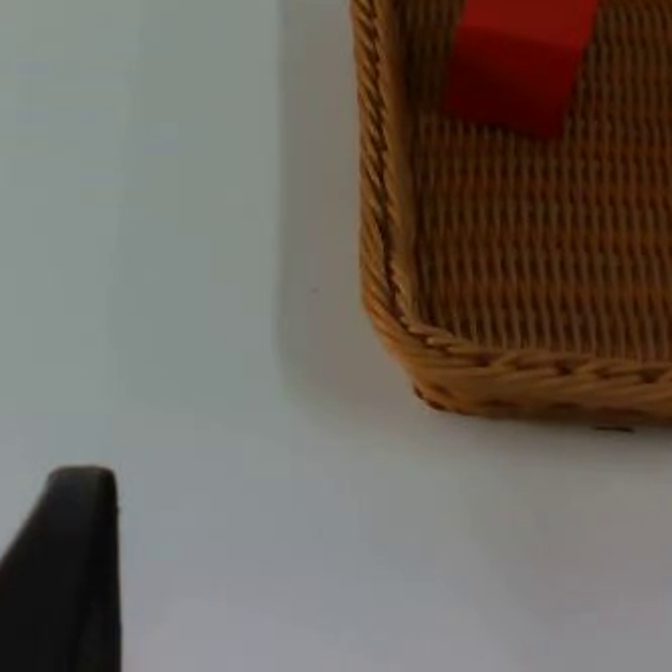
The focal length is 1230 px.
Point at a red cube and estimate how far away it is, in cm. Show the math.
Location: (523, 31)
Opposite edges: (456, 31), (580, 58)
Size in the image = √((580 − 456)² + (58 − 31)²) = 127 px
Actual size ≈ 4.8 cm
Depth = focal length × actual size ÷ size in the image = 1230 × 4.8 ÷ 127 = 46.5 cm
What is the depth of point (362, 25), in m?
0.49
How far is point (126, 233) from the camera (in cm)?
50.4
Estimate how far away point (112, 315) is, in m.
0.48
